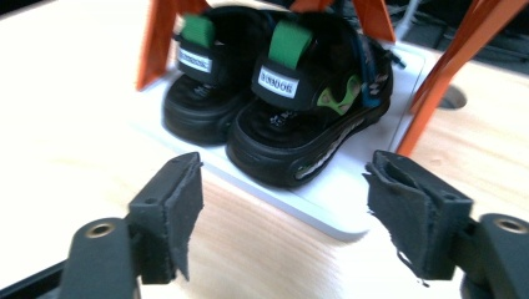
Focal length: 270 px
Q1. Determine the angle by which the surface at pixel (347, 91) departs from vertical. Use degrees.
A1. 16 deg

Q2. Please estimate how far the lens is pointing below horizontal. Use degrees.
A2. 50 deg

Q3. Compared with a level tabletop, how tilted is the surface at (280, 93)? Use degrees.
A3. 70 deg

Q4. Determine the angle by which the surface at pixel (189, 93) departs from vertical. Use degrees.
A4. 87 deg

